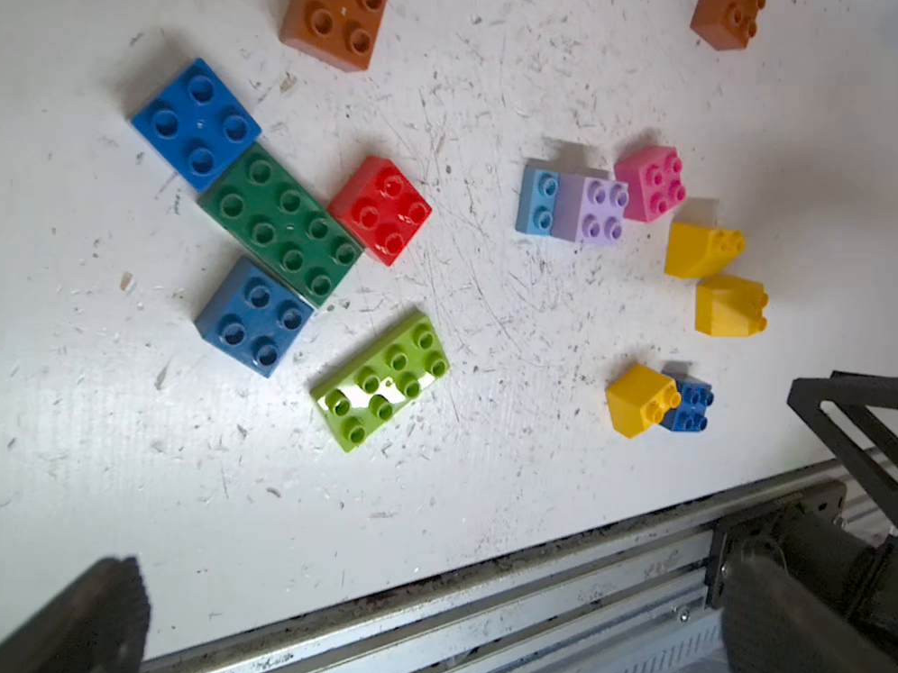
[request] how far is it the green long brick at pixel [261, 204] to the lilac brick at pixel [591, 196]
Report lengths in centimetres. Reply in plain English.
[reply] From the green long brick at pixel [261, 204] to the lilac brick at pixel [591, 196] it is 15.7 cm.
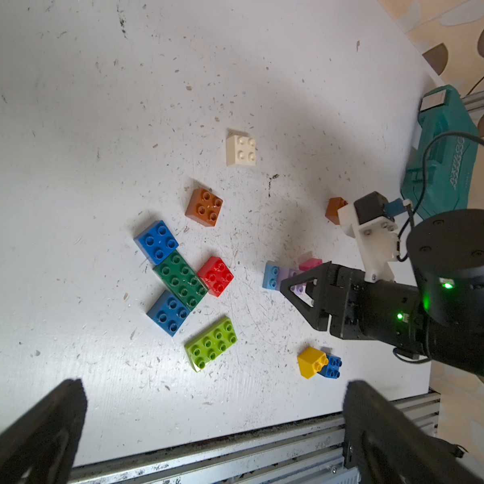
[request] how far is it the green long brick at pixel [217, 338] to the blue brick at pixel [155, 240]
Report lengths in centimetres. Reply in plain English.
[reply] From the green long brick at pixel [217, 338] to the blue brick at pixel [155, 240] it is 13.4 cm.
